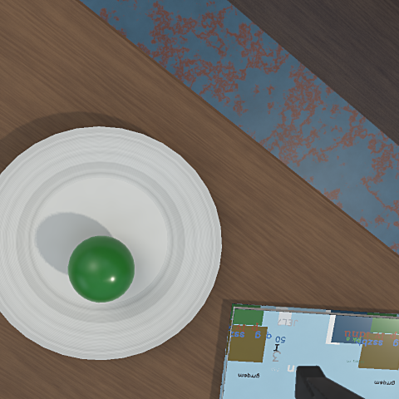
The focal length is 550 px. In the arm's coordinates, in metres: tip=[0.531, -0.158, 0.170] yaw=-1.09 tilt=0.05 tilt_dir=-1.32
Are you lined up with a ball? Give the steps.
Ball: at (101, 269)
Going straight down, the gripper lands at: (126, 192)
Error right in the image: about -0.018 m
Error up in the image: about -0.041 m
Image right, in the arm's axes = (cos(yaw), sin(yaw)) = (cos(-1.09), sin(-1.09)) = (0.462, -0.887)
Image up, in the arm's axes = (-sin(yaw), cos(yaw)) = (0.887, 0.462)
Move = error right * image right + error up * image up = -0.018 * (0.462, -0.887) + (-0.041) * (0.887, 0.462) = (-0.045, -0.003) m
New position = tip + move = (0.531, -0.158) + (-0.045, -0.003) = (0.486, -0.161) m
Distance to move = sqrt((-0.045)^2 + (-0.003)^2) = 0.045 m
Lined up (within 0.02 m)? 0.045 >= 0.02, so no
